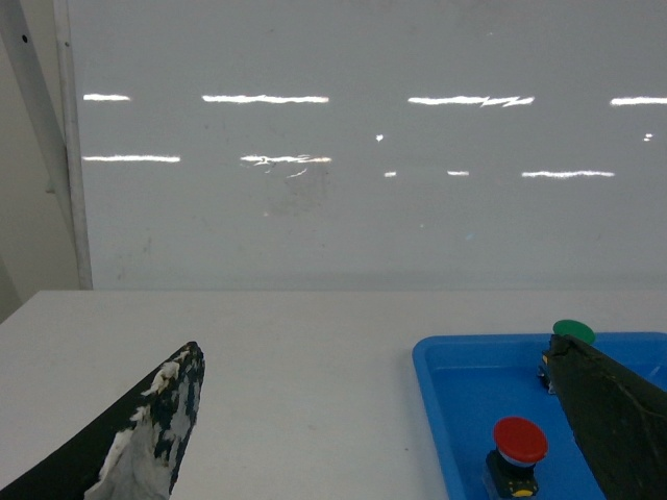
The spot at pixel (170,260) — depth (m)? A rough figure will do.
0.64m.
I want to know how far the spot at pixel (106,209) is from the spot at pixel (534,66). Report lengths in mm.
654mm.
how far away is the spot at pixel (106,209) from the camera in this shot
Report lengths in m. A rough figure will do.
0.62m.
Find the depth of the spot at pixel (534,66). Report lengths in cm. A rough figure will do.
59cm.
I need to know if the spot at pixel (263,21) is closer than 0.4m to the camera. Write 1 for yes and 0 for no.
0
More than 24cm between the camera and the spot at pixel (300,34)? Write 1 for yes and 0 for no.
1
